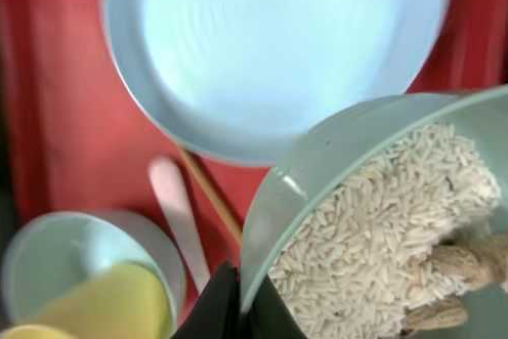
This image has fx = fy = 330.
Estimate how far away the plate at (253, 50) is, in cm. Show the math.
Physical size ≈ 17.7 cm
Opposite edges: (117, 68), (420, 68)
Apparent size = 420 - 117 = 303 px
Distance from the camera = focal length · physical size / apparent size = 330 · 17.7 / 303 = 19.3 cm
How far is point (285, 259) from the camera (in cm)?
12.6
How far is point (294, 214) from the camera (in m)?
0.073
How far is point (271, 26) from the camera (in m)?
0.202
